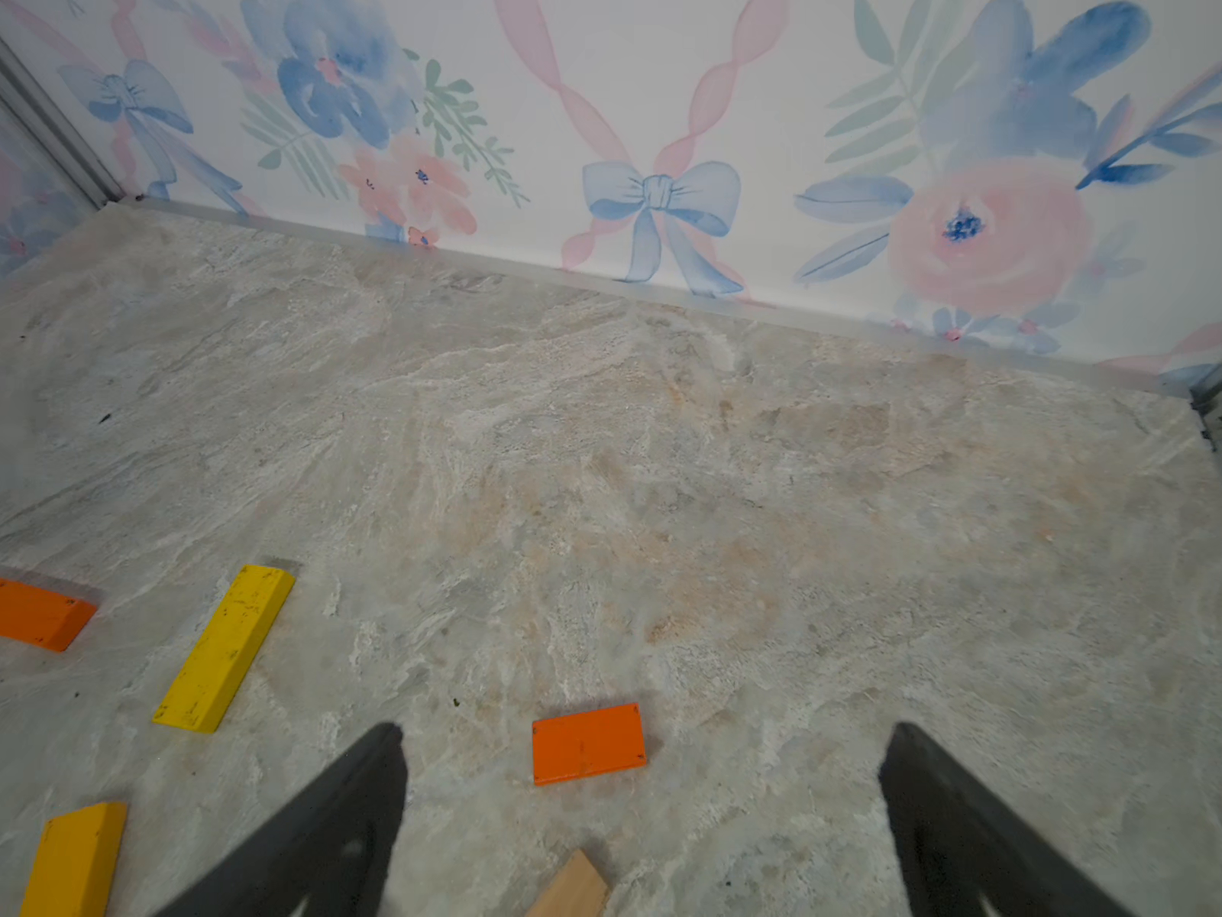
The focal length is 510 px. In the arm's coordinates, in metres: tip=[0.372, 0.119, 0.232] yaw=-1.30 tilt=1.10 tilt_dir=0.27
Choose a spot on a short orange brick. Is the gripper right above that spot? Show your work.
Short orange brick: at (588, 743)
Spot straight below the gripper: (652, 825)
Offset right in the image: about -0.035 m
Offset up in the image: about 0.034 m
Image right, in the arm's axes = (cos(yaw), sin(yaw)) = (cos(-1.30), sin(-1.30)) = (0.267, -0.964)
Image up, in the arm's axes = (-sin(yaw), cos(yaw)) = (0.964, 0.267)
Move = offset right * image right + offset up * image up = -0.035 * (0.267, -0.964) + 0.034 * (0.964, 0.267) = (0.023, 0.043) m
New position = tip + move = (0.372, 0.119) + (0.023, 0.043) = (0.395, 0.162) m
Length of the move = sqrt(0.023^2 + 0.043^2) = 0.049 m
Lined up (within 0.02 m)? 0.049 >= 0.02, so no
